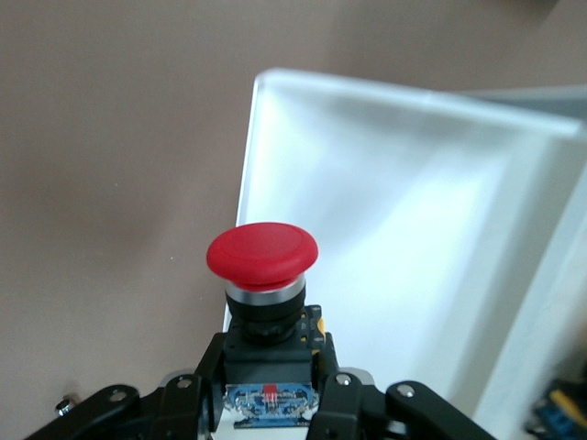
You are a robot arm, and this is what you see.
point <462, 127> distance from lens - 22.5 centimetres
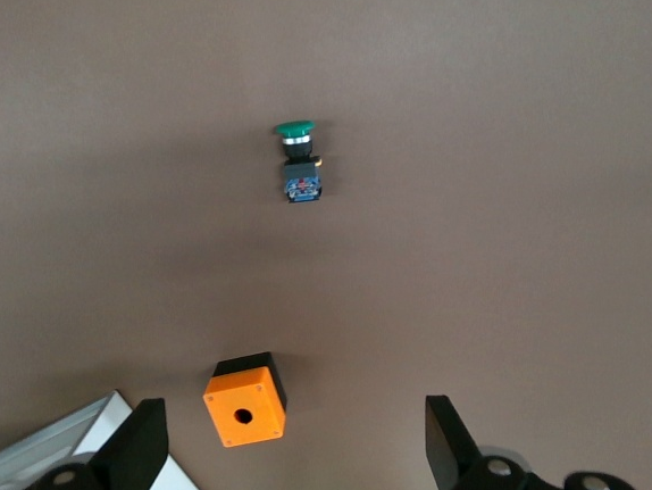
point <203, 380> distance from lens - 56.2 centimetres
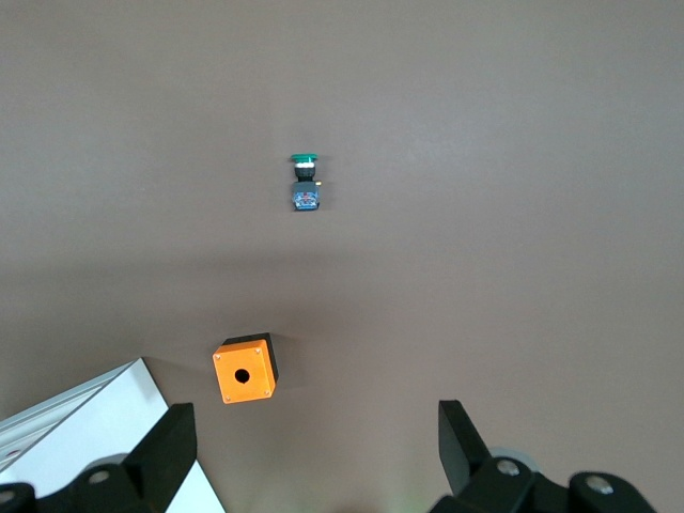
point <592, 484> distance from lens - 9.5 centimetres
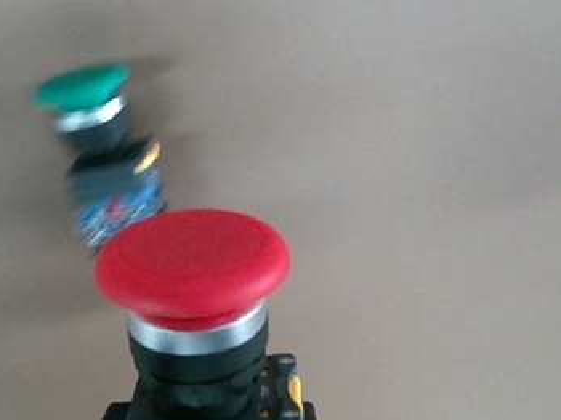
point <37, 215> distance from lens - 30.0 centimetres
